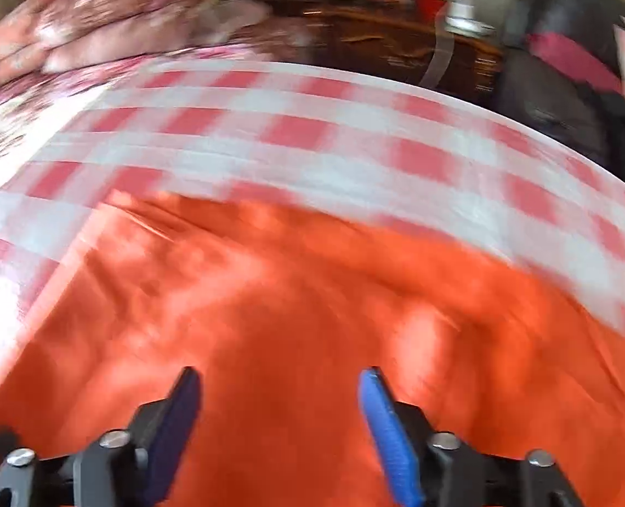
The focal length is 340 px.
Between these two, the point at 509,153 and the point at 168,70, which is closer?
the point at 509,153

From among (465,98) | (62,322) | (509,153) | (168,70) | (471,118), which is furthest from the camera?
(465,98)

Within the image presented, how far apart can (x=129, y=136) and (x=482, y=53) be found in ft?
3.08

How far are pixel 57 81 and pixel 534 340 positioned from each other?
4.630ft

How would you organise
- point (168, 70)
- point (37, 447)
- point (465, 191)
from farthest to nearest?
point (168, 70), point (465, 191), point (37, 447)

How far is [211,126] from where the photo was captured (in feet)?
1.01

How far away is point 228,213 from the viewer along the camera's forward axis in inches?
8.15

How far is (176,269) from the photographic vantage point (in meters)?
0.18

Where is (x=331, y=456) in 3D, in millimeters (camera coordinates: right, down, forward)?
(10, 90, 132)

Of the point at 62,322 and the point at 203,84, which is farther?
the point at 203,84

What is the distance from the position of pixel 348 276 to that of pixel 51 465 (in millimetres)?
153

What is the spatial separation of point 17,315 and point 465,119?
472 millimetres

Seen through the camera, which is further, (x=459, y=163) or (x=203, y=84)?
(x=203, y=84)

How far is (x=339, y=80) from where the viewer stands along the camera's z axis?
0.38 metres

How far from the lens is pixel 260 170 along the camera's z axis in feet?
0.87

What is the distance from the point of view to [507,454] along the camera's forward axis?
0.13 meters

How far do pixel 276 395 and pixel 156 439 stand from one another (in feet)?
0.27

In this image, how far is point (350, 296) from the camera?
0.17m

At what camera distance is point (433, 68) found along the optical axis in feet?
2.74

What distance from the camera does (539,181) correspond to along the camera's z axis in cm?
28.5

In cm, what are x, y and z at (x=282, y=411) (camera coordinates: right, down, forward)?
(-1.3, 7.1, 14.0)

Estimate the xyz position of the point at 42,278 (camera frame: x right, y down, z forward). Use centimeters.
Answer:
(-20.1, 1.3, 19.5)

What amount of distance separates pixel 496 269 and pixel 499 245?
7.0 cm
